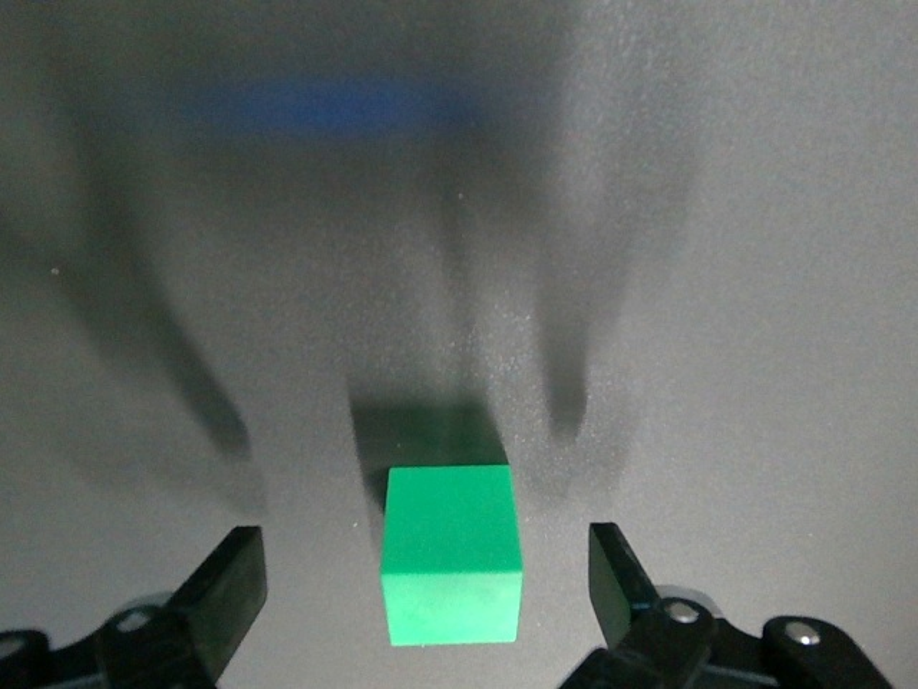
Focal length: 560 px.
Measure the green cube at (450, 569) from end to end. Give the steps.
Physical size ≈ 4.6 cm
Edges: (448, 467), (452, 644)
Size in the image = √((452 - 448)² + (644 - 467)²) = 177 px
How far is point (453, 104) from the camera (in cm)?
9.9
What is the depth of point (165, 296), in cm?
12.0
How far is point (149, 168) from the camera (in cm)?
10.3
